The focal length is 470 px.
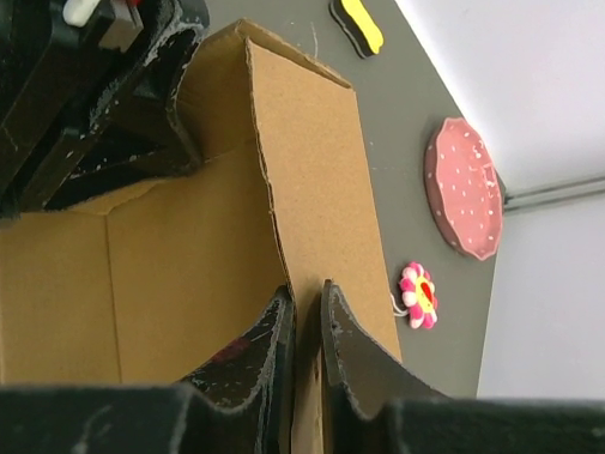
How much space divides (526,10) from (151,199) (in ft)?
1.874

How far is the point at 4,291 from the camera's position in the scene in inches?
9.31

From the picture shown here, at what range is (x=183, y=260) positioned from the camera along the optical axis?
0.224m

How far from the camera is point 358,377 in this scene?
0.256 feet

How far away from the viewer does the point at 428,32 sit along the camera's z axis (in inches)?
25.72

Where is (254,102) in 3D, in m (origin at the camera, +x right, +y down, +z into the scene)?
(-0.014, -0.037, 0.139)

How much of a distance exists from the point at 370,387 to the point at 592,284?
27.30 inches

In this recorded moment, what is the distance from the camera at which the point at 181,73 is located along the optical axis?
135 mm

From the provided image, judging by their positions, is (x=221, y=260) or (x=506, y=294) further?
(x=506, y=294)

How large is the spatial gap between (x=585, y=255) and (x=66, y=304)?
0.691 metres

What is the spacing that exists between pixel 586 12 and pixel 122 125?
623 millimetres

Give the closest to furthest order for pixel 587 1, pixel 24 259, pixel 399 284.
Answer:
pixel 24 259, pixel 399 284, pixel 587 1

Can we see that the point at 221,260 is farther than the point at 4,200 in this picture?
Yes

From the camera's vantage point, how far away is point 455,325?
0.576 metres

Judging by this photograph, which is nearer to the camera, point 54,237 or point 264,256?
point 264,256

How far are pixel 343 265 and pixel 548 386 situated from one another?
1.821 ft

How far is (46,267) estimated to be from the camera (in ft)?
0.818

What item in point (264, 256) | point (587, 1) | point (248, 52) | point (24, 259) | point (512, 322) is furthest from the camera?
point (512, 322)

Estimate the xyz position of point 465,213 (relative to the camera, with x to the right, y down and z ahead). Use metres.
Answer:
(0.222, -0.018, 0.632)

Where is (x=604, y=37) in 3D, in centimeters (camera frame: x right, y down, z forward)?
(38.5, -24.2, 58.0)

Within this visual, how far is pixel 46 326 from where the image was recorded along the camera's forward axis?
0.246 m

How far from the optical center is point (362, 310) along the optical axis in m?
0.165

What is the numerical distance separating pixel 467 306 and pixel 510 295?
0.477 feet
